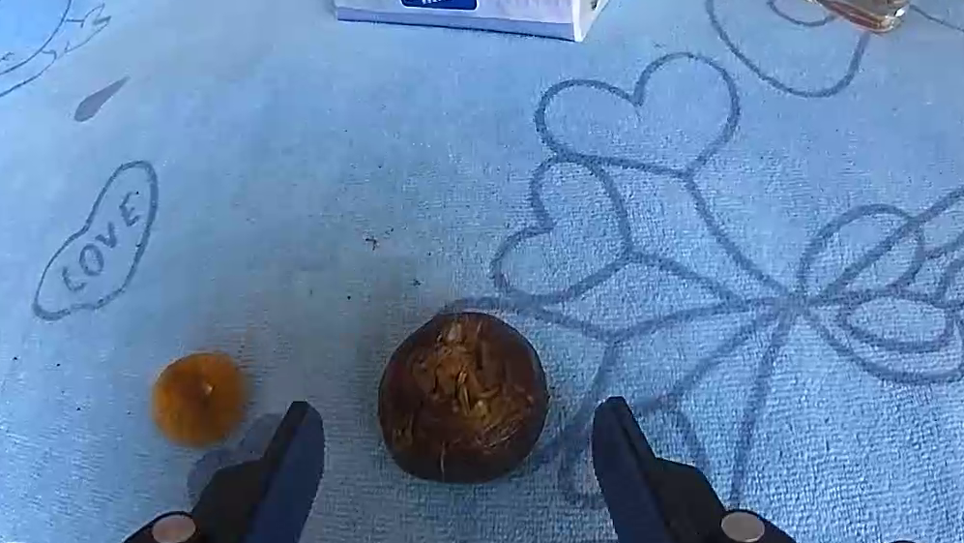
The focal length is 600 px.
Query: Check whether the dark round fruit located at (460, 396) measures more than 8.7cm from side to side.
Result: no
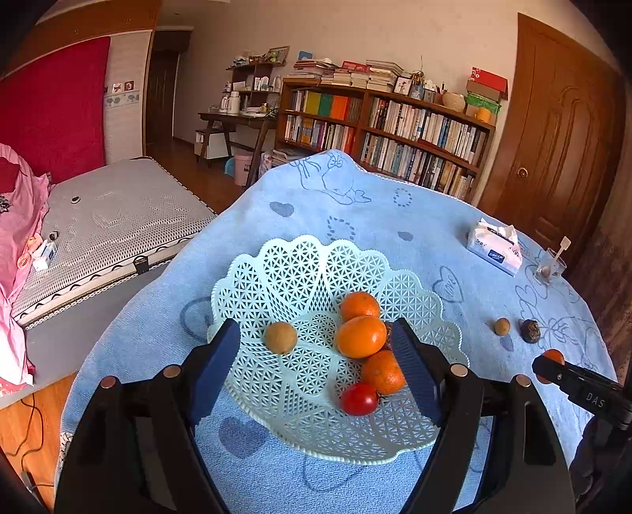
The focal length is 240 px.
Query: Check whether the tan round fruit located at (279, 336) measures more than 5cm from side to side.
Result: no
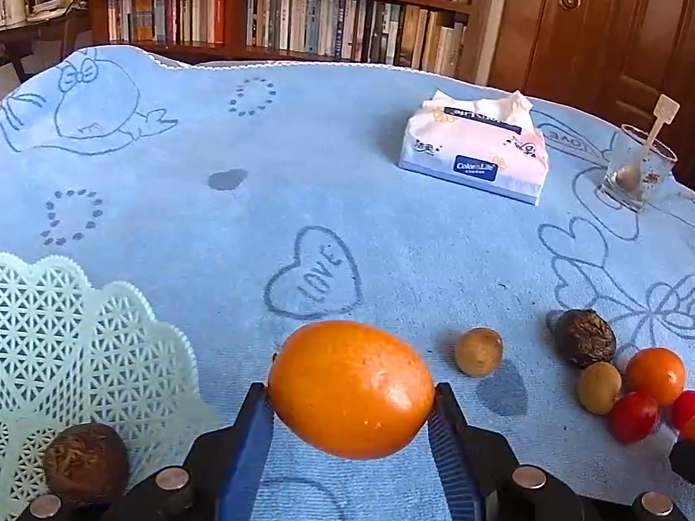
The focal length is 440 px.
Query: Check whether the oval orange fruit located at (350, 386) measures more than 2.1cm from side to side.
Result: yes
